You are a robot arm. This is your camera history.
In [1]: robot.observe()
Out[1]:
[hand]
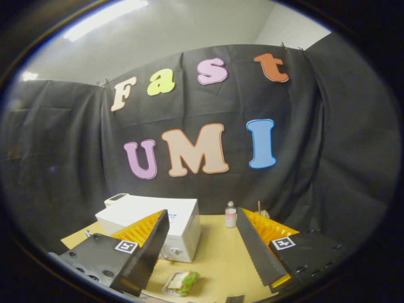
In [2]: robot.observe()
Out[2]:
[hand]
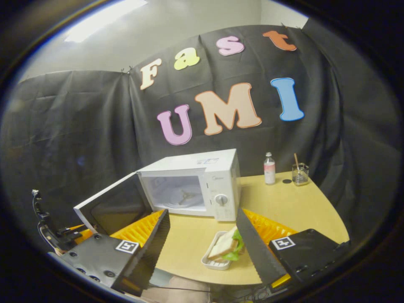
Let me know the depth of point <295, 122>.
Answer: 63.6cm.
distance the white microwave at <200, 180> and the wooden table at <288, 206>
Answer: 38.0cm.
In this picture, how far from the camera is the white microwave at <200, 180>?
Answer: 45.5cm.
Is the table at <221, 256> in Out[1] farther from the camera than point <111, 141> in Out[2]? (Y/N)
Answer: N.
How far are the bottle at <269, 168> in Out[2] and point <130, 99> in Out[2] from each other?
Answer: 132.5cm.
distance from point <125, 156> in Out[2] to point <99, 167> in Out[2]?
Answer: 27.2cm.
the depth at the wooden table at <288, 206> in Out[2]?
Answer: 42.1cm.
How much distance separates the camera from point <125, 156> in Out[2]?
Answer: 104.4cm.
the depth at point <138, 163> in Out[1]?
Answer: 85.8cm.
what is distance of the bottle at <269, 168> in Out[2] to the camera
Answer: 64.6cm.
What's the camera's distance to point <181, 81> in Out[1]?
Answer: 73.8cm.
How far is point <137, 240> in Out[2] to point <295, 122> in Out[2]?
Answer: 86.1cm.
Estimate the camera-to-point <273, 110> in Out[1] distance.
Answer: 64.3cm.
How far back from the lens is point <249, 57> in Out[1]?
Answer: 63.1cm.
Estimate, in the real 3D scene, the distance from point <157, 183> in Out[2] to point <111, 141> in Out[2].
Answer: 66.8cm.
